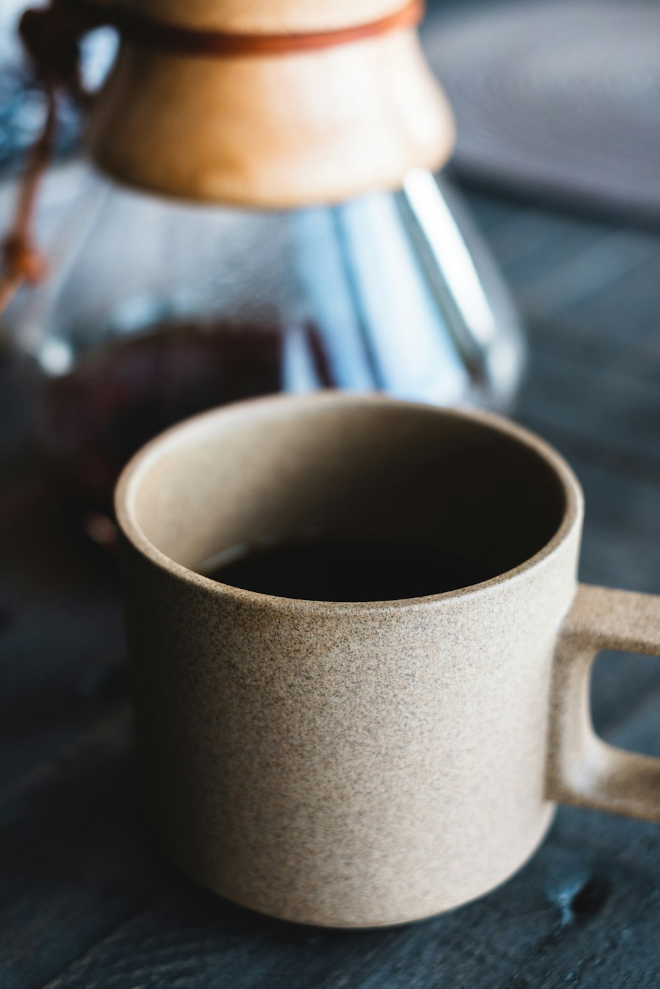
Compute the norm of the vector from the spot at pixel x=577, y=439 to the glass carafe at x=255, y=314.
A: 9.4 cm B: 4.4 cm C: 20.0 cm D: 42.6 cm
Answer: A
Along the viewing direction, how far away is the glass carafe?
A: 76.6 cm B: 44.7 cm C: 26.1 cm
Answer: B
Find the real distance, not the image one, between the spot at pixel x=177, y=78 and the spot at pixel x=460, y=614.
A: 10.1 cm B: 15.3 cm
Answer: B
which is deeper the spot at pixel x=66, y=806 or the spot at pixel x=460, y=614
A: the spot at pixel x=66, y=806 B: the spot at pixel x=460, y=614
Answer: A
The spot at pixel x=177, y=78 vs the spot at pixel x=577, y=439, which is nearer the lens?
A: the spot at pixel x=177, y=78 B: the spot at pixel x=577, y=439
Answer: A
